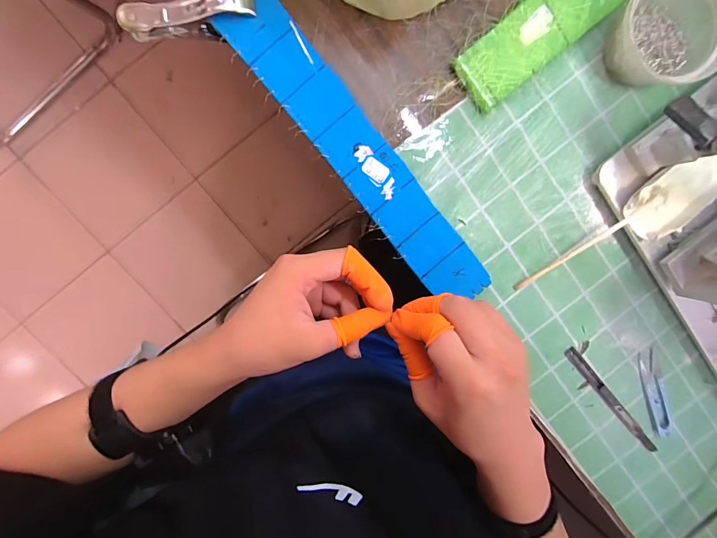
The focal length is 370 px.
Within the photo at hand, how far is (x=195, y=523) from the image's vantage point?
0.731 ft

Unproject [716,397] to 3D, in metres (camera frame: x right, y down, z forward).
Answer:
(0.405, 0.146, 0.415)

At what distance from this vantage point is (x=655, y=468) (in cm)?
43.0

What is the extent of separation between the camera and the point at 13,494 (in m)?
0.243

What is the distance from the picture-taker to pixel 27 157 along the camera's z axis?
2.984ft

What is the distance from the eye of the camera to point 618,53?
33.7cm

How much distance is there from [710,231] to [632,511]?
0.338 m

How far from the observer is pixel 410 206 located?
34.8 centimetres

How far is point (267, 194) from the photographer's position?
96.8 centimetres

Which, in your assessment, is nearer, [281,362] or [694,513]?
[281,362]

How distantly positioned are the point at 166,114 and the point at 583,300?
3.276ft

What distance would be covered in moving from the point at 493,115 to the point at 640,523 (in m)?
0.509

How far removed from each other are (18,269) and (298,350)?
3.505 ft

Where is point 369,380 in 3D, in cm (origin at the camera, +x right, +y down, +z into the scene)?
(1.2, 12.6, 41.4)

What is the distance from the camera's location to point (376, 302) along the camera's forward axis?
277 millimetres

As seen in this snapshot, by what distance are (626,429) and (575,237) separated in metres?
0.232

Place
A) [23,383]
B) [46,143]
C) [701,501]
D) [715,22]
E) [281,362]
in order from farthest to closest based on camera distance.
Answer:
[23,383], [46,143], [701,501], [715,22], [281,362]

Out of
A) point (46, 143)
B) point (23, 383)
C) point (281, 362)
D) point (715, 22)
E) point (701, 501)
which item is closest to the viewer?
point (281, 362)

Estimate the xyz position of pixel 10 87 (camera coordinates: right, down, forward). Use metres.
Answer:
(-0.875, -0.457, 0.921)

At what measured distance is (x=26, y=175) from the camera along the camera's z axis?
916 millimetres

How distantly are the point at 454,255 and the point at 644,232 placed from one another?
189 mm

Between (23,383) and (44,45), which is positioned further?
(23,383)

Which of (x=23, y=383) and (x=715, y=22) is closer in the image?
(x=715, y=22)
